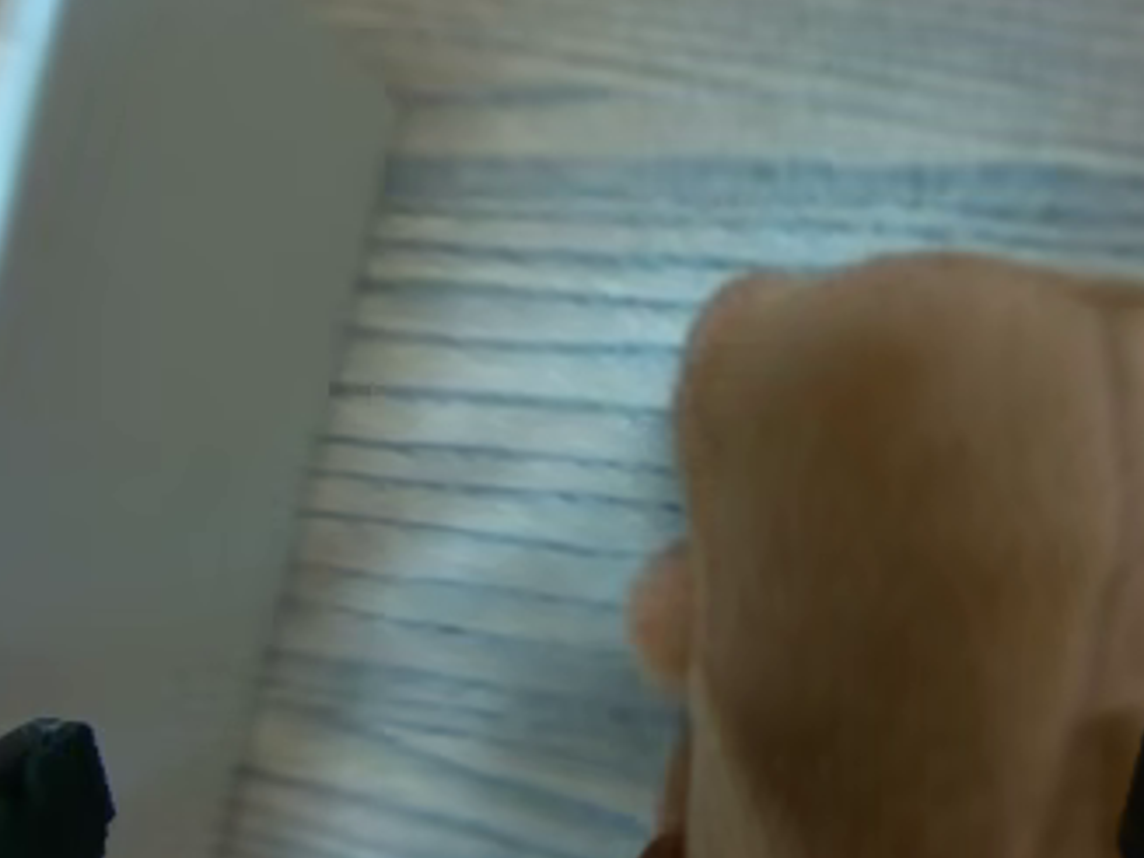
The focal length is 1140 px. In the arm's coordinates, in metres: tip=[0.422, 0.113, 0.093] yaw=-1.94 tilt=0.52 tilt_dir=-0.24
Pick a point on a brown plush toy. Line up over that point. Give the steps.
Brown plush toy: at (984, 576)
Where the gripper would land: (643, 632)
Offset right in the image ≈ 0.039 m
Offset up in the image ≈ 0.016 m
Image right, in the arm's axes = (cos(yaw), sin(yaw)) = (cos(-1.94), sin(-1.94)) = (-0.361, -0.933)
Image up, in the arm's axes = (-sin(yaw), cos(yaw)) = (0.933, -0.361)
Move = offset right × image right + offset up × image up = 0.039 × (-0.361, -0.933) + 0.016 × (0.933, -0.361) = (0.001, -0.042) m
Target = tip + move = (0.422, 0.113) + (0.001, -0.042) = (0.423, 0.071) m
Length of the move = √(0.001² + (-0.042)²) = 0.042 m
Lined up before the move (within 0.02 m)? 0.042 ≥ 0.02, so no
